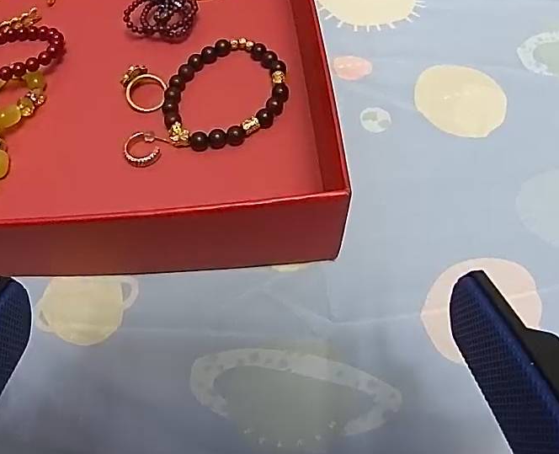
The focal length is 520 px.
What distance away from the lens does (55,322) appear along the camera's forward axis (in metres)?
0.192

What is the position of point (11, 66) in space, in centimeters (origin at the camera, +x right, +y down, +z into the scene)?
(-13.9, -8.0, 23.5)

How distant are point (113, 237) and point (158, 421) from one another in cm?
6.9

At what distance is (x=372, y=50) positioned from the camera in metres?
0.253

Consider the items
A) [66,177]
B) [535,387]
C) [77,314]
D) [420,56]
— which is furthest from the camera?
[420,56]

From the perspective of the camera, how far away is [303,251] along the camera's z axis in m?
0.191

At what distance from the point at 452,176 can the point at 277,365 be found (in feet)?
0.355

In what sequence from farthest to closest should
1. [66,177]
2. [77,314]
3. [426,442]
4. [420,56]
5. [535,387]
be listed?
[420,56] → [66,177] → [77,314] → [426,442] → [535,387]

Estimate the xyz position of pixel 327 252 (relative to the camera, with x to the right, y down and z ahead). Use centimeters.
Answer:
(1.8, 1.0, 19.4)

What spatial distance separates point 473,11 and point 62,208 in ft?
0.794

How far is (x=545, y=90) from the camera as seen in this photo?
0.238 m

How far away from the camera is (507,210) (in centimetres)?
20.9

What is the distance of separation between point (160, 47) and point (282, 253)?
139mm

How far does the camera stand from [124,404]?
0.585ft

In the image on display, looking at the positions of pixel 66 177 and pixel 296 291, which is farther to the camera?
pixel 66 177

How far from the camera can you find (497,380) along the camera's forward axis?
89 mm

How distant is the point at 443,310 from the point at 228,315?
81 mm

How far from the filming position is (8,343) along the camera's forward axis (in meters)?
0.093

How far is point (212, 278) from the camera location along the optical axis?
0.200 meters

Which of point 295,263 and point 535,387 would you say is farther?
point 295,263

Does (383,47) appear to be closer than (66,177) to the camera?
No

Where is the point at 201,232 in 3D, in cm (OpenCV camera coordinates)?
(-2.5, 0.2, 17.1)

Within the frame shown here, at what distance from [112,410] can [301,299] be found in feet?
0.269
